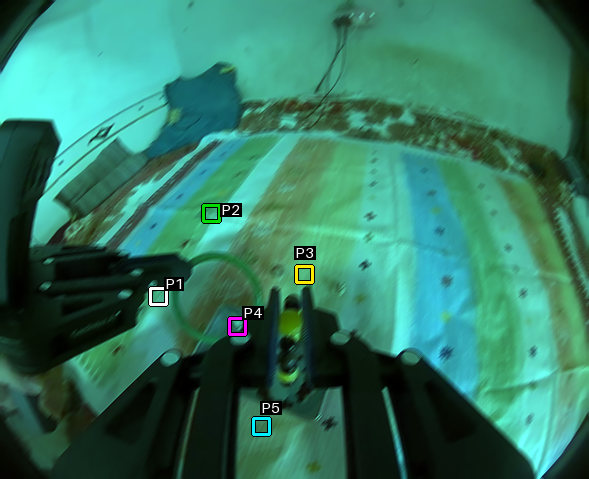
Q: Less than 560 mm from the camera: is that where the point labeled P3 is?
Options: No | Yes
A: Yes
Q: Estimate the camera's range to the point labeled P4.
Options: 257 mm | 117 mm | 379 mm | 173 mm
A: 257 mm
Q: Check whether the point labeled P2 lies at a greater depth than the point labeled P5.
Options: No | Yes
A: Yes
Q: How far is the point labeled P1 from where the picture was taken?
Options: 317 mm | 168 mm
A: 317 mm
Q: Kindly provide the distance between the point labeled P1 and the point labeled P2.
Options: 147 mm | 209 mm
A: 209 mm
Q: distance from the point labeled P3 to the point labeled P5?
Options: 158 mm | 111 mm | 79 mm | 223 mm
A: 223 mm
